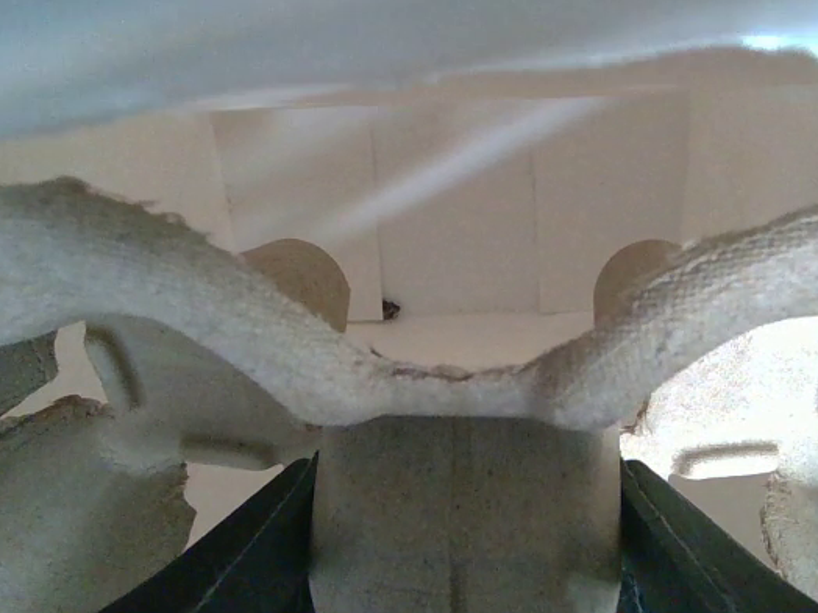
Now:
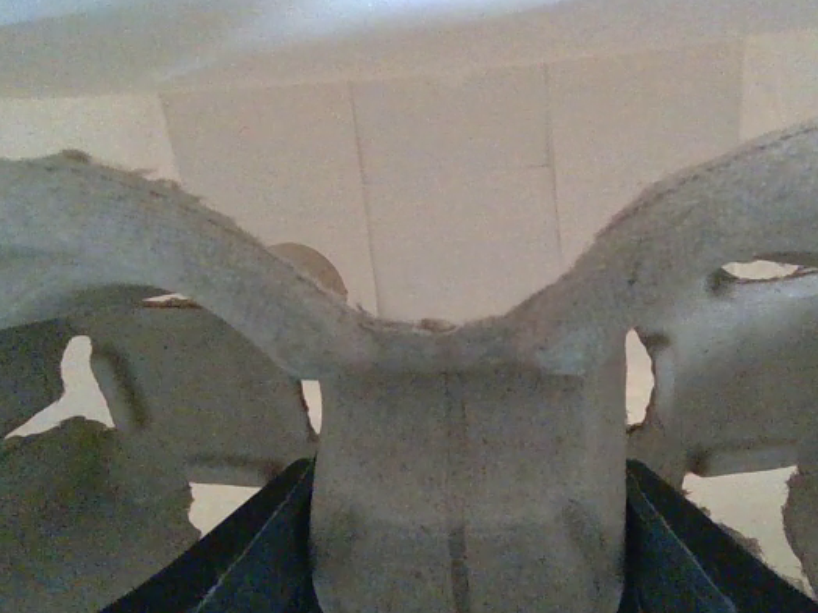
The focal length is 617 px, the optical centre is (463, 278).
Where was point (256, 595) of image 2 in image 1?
on the gripper
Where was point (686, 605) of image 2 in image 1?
on the gripper
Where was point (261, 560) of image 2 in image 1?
on the gripper
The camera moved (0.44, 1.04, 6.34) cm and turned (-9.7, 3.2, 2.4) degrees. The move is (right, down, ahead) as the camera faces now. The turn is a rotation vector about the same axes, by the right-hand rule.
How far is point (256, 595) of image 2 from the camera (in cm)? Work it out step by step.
Same point in image 1: it moves with the camera, so can't triangulate
Depth ~ 6.3 cm
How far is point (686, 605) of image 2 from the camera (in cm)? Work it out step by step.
Same point in image 1: it moves with the camera, so can't triangulate
Depth ~ 6.0 cm
